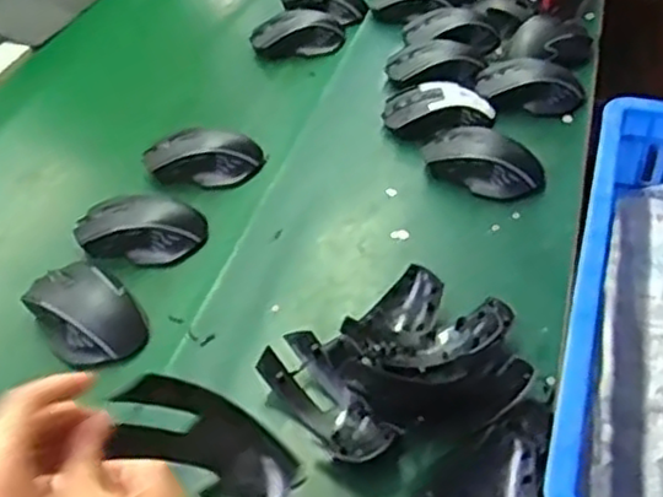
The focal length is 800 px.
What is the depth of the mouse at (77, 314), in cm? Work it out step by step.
Endpoints: (60, 268), (117, 362)
Physical span ≈ 9.2 cm
Span in the image = √((117 − 60)² + (362 − 268)²) = 110 px
Distance from the camera = focal length × physical span ÷ span in the image = 800 × 9.2 ÷ 110 = 66.9 cm
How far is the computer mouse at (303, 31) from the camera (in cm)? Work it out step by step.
Endpoints: (249, 38), (344, 31)
Physical span ≈ 12.0 cm
Span in the image = √((344 − 249)² + (38 − 31)²) = 95 px
Distance from the camera = focal length × physical span ÷ span in the image = 800 × 12.0 ÷ 95 = 101.1 cm
